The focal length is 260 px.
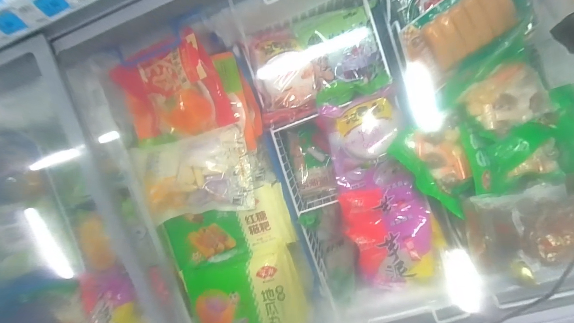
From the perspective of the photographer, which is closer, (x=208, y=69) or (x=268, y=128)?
(x=208, y=69)

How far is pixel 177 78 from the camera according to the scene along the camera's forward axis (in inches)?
19.36

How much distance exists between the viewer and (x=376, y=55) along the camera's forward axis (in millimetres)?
546

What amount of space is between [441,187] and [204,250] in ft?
1.733

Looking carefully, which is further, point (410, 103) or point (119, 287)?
point (119, 287)

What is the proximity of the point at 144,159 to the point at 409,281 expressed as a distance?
2.064 ft

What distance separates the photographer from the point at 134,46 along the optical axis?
19.79 inches

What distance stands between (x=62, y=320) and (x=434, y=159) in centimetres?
113.5

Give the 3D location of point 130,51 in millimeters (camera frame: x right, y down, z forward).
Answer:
(-309, -216, 509)

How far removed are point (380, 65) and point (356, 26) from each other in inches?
3.73

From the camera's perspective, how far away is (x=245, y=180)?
523 millimetres

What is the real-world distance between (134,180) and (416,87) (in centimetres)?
61.3

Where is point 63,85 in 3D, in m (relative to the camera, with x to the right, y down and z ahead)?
(-0.391, -0.133, 0.453)

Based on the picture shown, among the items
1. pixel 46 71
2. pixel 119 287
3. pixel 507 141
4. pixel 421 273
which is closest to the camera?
pixel 46 71

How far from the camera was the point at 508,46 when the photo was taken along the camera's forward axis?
0.507 m

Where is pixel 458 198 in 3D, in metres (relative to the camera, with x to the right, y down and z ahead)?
(0.350, 0.075, 0.529)

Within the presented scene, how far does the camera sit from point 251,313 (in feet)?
1.705

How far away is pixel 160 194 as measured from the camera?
0.519m

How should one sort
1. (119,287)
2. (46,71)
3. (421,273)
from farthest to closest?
1. (119,287)
2. (421,273)
3. (46,71)

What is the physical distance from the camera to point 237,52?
562mm

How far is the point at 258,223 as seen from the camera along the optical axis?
1.875 ft

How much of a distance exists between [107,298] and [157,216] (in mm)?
288

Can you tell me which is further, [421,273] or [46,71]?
[421,273]
